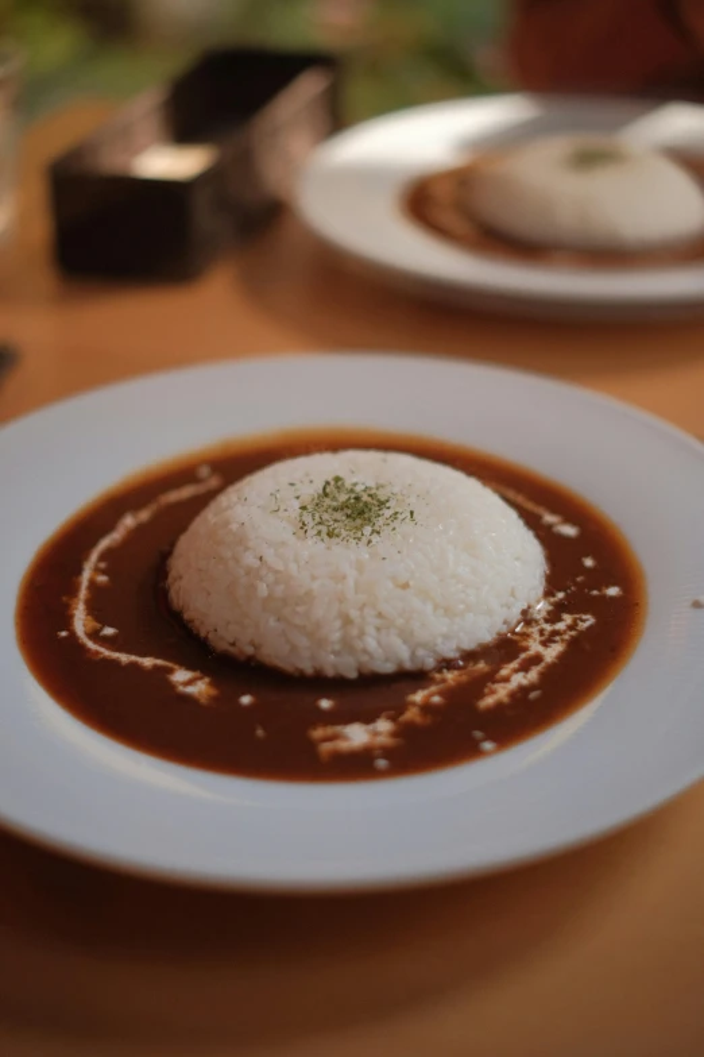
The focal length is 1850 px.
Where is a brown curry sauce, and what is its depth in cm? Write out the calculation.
Pixel: (281, 694)
Edge pixels: (22, 640), (637, 629)
Size in pixels = √((637 − 22)² + (640 − 629)²) = 615 px
Physical size ≈ 19.0 cm
Distance = focal length × physical size / size in pixels = 1850 × 19.0 / 615 = 57.2 cm
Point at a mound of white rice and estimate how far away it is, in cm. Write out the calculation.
Pixel: (355, 564)
Edge pixels: (169, 573), (544, 559)
Size in pixels = √((544 − 169)² + (573 − 559)²) = 375 px
Physical size ≈ 12.0 cm
Distance = focal length × physical size / size in pixels = 1850 × 12.0 / 375 = 59.2 cm
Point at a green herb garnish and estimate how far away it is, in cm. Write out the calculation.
Pixel: (351, 512)
Edge pixels: (298, 513), (413, 510)
Size in pixels = √((413 − 298)² + (513 − 510)²) = 115 px
Physical size ≈ 3.8 cm
Distance = focal length × physical size / size in pixels = 1850 × 3.8 / 115 = 61.1 cm
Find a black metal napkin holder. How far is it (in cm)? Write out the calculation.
Pixel: (190, 165)
Edge pixels: (55, 254), (336, 65)
Size in pixels = √((336 − 55)² + (254 − 65)²) = 339 px
Physical size ≈ 17.6 cm
Distance = focal length × physical size / size in pixels = 1850 × 17.6 / 339 = 96.0 cm
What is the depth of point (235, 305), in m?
0.893
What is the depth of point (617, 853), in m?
0.536
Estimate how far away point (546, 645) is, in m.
0.584
